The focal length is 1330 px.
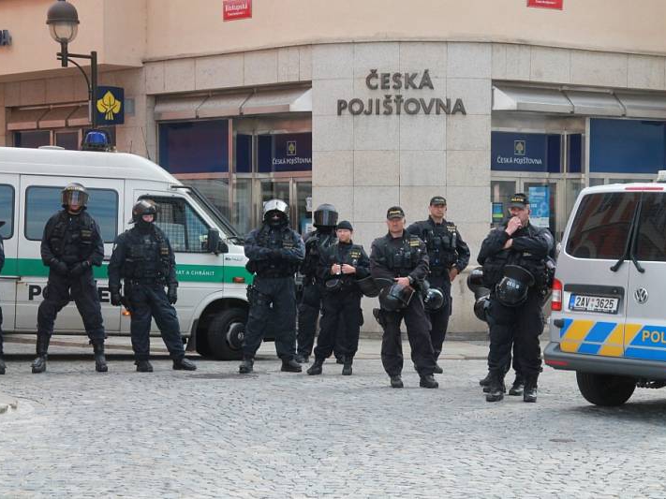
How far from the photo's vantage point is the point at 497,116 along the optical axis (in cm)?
2053

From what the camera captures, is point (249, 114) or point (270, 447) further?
point (249, 114)

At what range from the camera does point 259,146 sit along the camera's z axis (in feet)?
71.4

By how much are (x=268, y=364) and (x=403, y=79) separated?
21.0 feet

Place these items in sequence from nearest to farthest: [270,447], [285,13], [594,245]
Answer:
[270,447] < [594,245] < [285,13]

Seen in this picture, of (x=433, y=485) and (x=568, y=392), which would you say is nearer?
(x=433, y=485)

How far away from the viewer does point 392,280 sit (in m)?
12.7

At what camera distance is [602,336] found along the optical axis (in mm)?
10366

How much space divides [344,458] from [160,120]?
14825 mm

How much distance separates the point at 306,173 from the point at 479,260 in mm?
9566

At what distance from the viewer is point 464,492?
7.27m

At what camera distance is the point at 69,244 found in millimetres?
13456

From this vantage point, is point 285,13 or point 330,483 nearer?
point 330,483

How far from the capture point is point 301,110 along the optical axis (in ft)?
67.0

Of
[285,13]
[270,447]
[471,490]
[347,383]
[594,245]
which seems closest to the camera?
[471,490]

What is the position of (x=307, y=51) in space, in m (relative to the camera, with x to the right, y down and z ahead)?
(-0.39, -3.03, 20.32)

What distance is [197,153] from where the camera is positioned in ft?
73.5

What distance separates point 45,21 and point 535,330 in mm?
13660

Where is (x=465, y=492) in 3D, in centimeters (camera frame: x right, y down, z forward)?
(72, 133, 726)

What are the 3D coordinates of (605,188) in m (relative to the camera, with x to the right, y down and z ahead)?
(2.19, -0.49, 10.68)

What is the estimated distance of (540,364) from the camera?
37.9 ft

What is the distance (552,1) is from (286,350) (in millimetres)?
9278

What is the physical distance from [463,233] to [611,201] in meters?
9.48
